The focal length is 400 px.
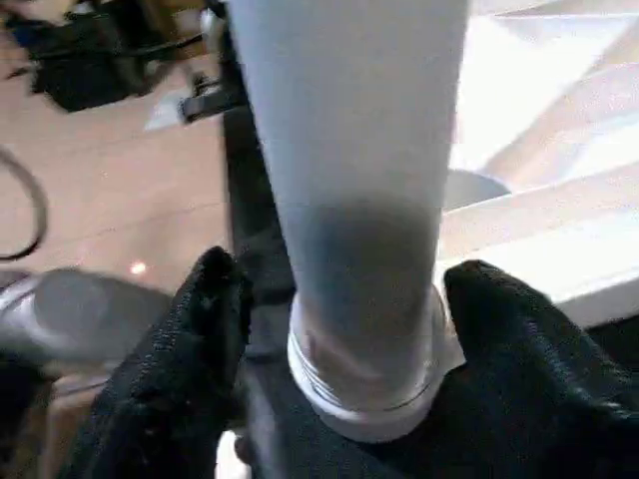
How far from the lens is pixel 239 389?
0.181 meters

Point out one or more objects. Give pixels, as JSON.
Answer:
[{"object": "leg", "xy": [349, 180]}]

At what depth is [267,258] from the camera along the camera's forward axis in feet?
0.768

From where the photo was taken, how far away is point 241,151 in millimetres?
317

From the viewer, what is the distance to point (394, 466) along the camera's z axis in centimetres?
15.2

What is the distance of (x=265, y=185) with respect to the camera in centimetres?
28.2

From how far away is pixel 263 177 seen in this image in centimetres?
28.9

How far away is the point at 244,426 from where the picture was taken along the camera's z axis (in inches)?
6.66

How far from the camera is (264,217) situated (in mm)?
259
